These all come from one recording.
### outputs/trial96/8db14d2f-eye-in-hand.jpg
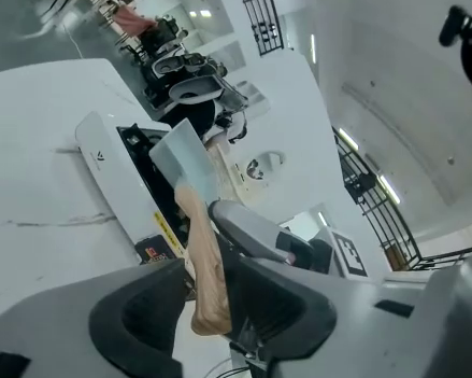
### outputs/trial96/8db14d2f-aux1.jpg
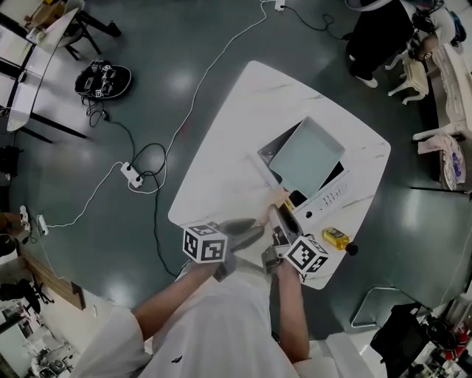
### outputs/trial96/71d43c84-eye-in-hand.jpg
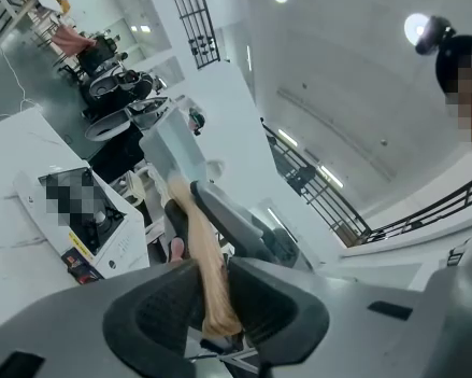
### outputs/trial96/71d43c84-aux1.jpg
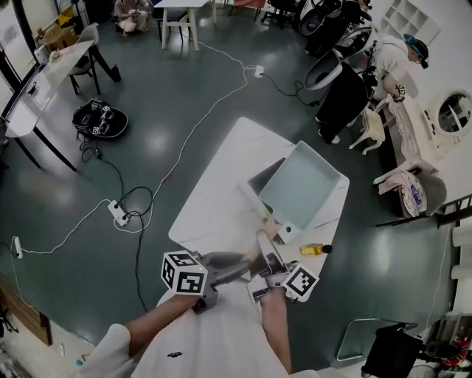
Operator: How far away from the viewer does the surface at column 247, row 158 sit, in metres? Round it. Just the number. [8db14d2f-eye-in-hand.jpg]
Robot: 2.5
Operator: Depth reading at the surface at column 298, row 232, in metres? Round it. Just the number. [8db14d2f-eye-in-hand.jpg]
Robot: 3.8
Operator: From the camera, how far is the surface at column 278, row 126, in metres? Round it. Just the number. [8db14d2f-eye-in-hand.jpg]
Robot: 2.5
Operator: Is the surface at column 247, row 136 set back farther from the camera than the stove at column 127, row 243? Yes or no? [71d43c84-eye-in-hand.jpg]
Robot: Yes
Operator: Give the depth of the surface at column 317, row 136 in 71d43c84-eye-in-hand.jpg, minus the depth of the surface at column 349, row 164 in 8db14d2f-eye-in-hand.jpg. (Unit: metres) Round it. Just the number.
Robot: 1.9
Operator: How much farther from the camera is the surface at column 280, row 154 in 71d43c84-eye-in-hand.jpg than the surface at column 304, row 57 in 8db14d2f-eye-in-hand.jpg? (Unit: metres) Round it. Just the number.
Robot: 1.4
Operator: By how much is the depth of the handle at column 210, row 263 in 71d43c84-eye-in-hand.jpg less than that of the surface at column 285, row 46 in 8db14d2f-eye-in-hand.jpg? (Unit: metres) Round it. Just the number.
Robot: 3.5
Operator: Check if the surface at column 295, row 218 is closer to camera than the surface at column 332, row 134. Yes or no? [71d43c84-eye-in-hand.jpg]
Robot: Yes
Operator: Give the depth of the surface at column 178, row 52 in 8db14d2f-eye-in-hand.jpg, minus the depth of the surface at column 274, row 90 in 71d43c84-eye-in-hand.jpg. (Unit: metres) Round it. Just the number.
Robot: -3.3
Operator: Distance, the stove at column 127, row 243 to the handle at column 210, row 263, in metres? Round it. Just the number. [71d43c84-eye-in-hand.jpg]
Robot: 0.4
